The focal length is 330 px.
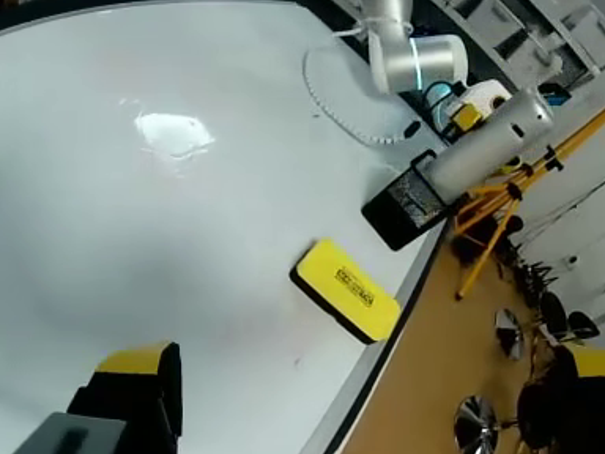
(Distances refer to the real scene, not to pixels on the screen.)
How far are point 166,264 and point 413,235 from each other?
0.279 metres

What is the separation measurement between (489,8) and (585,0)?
1.890ft

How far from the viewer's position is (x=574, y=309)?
82.88 inches

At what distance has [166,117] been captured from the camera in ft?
1.076

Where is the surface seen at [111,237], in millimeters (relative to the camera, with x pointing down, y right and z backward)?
(11, -158, -240)

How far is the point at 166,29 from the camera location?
398 mm

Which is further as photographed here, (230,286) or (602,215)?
(602,215)

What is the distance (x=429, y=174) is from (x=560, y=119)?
7.126 ft

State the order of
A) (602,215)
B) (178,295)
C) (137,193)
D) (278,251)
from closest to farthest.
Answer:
(178,295)
(137,193)
(278,251)
(602,215)

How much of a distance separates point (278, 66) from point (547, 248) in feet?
9.020

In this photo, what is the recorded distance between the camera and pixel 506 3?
128.2 centimetres

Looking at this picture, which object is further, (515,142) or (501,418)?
(501,418)

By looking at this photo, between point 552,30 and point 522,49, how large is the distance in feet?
0.772

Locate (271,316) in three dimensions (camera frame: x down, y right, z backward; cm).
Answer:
(7.7, -2.8, -28.1)

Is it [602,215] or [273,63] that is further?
[602,215]

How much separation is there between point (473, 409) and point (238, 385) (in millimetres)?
1550

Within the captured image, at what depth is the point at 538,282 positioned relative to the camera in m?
2.224

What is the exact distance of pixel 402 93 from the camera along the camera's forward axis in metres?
0.690

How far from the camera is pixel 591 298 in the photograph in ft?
6.242

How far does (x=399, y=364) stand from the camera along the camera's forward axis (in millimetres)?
1290

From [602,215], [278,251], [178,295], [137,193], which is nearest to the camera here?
[178,295]

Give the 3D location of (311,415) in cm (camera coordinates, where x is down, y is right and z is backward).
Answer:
(15.7, 0.1, -24.7)

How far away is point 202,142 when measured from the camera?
0.338m
